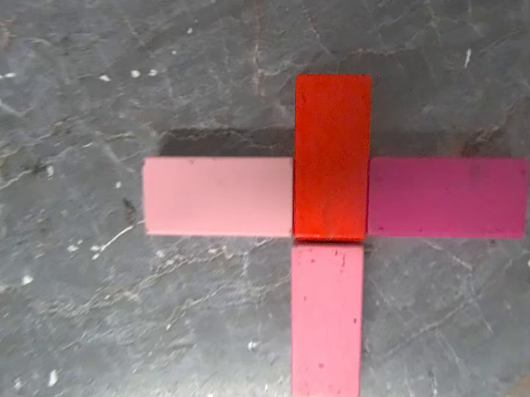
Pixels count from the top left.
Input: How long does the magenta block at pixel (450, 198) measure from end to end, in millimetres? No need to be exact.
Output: 61 millimeters.
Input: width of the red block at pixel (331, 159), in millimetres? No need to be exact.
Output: 29 millimeters.
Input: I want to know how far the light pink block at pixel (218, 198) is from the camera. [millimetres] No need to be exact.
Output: 160 millimeters.
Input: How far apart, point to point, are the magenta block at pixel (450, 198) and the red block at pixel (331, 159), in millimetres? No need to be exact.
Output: 48 millimeters.
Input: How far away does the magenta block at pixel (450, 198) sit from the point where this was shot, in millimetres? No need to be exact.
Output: 155 millimeters.
